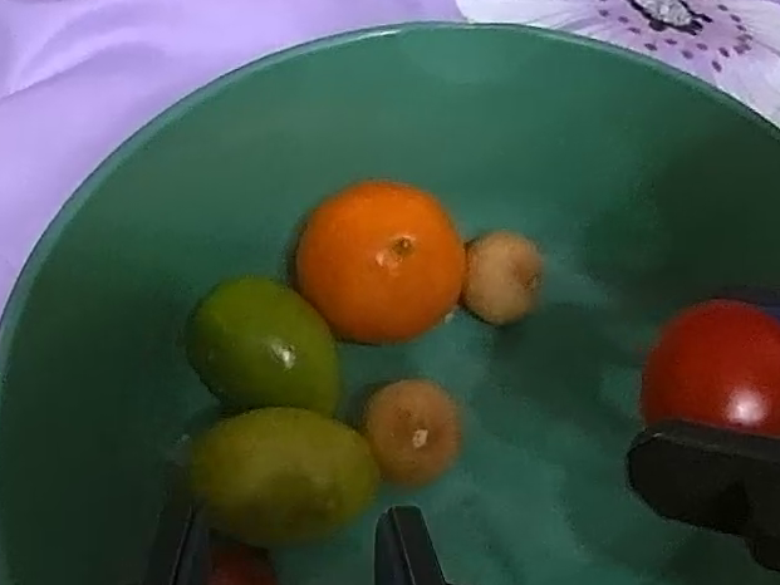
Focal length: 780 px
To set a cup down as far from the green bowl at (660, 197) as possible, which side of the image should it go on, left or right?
left
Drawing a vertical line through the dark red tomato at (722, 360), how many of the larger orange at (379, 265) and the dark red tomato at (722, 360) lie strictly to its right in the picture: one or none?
none
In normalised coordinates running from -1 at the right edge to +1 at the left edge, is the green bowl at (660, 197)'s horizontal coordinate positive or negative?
negative
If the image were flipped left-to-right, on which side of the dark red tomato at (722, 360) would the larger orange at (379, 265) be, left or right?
right
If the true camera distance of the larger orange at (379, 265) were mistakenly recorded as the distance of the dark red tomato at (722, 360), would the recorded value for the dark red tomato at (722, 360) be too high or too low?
too high
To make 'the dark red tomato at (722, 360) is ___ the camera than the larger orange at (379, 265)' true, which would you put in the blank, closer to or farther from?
closer to
